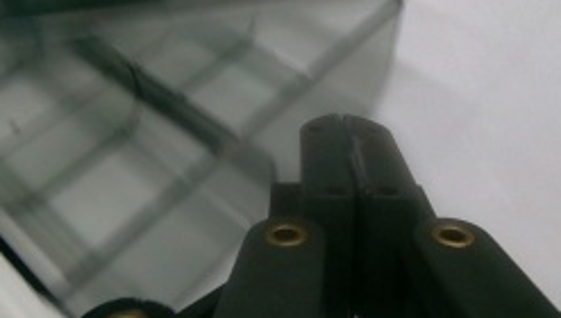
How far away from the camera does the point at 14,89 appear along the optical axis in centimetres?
18.8

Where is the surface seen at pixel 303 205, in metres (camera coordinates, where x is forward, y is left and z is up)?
(0.081, -0.004, -0.008)

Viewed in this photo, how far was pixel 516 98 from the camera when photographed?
179 millimetres

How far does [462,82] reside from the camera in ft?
0.605

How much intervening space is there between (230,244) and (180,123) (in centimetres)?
5.2

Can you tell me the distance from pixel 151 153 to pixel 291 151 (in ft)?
0.155

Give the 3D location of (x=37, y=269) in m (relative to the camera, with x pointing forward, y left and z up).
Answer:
(0.143, 0.069, -0.031)

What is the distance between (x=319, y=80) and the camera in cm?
18.7

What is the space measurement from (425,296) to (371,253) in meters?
0.013

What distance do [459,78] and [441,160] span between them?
43 millimetres

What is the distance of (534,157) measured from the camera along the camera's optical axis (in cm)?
16.2

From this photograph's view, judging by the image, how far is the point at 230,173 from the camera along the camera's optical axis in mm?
162

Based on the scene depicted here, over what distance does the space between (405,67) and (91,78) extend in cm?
12.2

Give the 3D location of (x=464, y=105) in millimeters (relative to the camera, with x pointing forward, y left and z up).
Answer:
(177, -68, 20)

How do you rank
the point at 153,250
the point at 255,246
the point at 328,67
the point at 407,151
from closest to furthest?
the point at 255,246 → the point at 153,250 → the point at 407,151 → the point at 328,67

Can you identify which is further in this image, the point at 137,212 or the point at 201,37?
the point at 201,37

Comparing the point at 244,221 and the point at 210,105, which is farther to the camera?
the point at 210,105

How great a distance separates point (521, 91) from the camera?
181mm

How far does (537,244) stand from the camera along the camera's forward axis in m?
0.143

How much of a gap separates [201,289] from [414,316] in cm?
7.7

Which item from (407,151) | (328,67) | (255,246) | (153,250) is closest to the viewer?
(255,246)

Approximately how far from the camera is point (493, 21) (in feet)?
0.681

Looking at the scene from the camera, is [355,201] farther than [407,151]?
No
